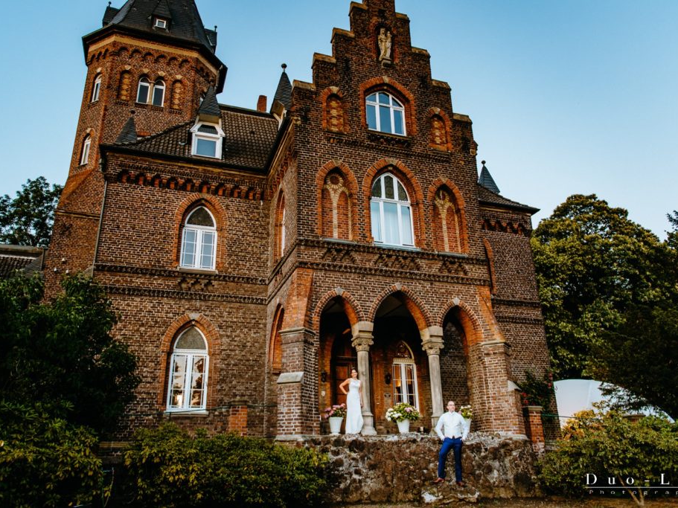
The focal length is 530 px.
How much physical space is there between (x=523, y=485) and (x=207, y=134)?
14975 millimetres

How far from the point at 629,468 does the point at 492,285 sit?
32.1 ft

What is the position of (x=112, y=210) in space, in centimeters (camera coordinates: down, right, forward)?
(-140, -724, 1693)

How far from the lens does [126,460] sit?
9789mm

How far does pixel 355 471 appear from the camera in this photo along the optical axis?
1122 cm

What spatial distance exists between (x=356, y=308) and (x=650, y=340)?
7.64 metres

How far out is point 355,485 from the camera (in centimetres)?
1108

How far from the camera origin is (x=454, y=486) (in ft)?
36.9

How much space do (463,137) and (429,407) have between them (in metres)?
8.95

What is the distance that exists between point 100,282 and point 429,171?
1060cm

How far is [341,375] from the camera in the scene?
16909 millimetres

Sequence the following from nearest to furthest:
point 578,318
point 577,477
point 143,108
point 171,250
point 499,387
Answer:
point 577,477
point 499,387
point 171,250
point 143,108
point 578,318

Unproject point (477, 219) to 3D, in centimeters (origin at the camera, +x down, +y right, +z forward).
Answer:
(-109, 432, 1678)

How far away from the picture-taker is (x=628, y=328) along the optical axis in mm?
15244

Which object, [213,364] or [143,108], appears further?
[143,108]

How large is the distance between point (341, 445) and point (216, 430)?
554 centimetres

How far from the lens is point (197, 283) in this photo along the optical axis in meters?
16.9

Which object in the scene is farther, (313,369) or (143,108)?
(143,108)

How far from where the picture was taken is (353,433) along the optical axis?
39.1 feet

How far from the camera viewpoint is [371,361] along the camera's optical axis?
55.9 feet

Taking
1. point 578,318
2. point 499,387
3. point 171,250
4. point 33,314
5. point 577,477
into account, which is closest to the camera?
point 33,314

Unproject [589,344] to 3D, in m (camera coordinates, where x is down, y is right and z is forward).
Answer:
(3.09, 8.50, 18.31)

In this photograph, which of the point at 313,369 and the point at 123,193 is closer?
the point at 313,369
